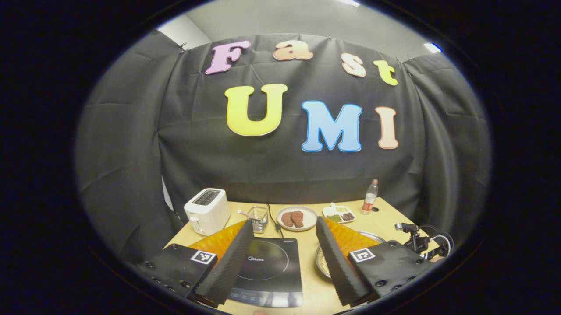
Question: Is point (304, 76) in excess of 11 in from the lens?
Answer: Yep.

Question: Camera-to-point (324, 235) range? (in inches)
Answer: The depth is 4.3 in.

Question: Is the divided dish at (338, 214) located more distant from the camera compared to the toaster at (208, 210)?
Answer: Yep.

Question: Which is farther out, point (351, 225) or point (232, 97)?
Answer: Looks like point (232, 97).

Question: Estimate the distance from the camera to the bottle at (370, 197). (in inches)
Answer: That's 24.7 in.

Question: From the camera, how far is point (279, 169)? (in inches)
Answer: The camera is 31.2 in from point (279, 169).

